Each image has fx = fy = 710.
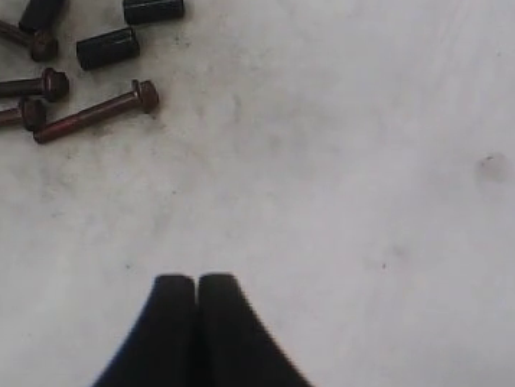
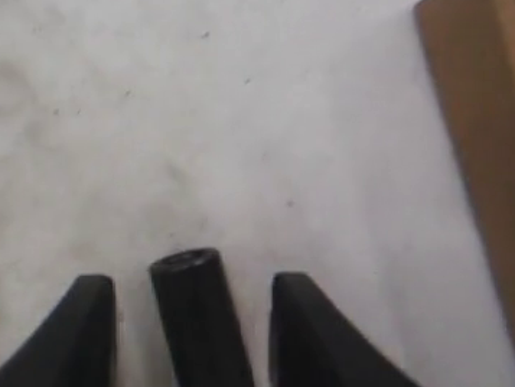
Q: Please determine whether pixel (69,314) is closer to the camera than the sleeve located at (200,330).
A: Yes
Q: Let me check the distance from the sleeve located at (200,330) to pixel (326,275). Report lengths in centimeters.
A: 4
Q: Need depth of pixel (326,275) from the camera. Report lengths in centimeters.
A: 18
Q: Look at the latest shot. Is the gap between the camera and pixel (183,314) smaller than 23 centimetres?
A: Yes
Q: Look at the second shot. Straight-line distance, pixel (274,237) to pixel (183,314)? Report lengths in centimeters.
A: 3
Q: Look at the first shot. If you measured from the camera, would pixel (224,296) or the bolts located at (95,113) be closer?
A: pixel (224,296)
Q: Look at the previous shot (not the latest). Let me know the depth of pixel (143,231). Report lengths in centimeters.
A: 38
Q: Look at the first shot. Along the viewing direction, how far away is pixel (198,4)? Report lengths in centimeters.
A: 41
